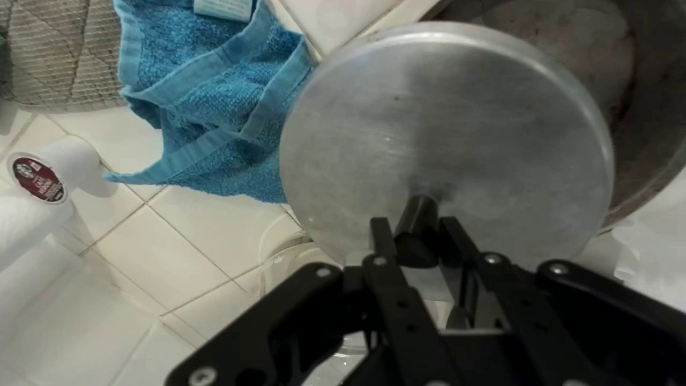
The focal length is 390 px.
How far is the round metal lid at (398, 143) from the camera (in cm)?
16.2
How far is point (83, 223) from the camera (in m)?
0.395
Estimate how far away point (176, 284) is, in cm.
42.4
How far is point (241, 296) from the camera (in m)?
0.415
